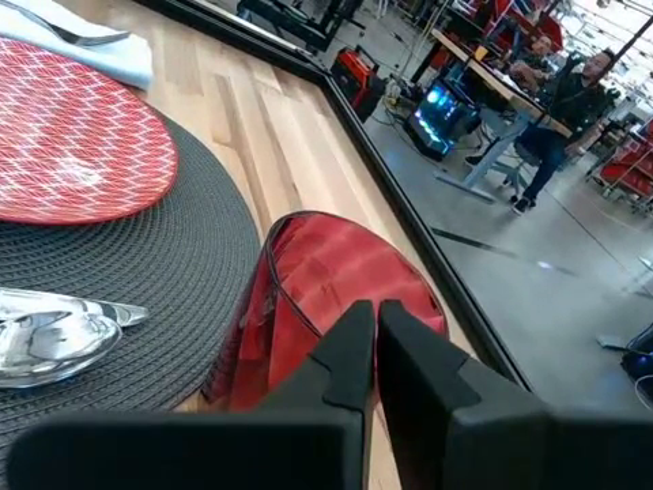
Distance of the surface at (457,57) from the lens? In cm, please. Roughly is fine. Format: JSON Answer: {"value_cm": 278}
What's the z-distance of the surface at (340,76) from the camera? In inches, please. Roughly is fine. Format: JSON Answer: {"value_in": 96}
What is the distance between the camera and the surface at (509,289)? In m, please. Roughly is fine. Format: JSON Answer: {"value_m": 2.05}
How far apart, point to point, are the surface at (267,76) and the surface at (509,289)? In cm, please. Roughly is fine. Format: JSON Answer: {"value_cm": 177}
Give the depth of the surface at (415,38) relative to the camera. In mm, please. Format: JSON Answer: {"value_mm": 3511}
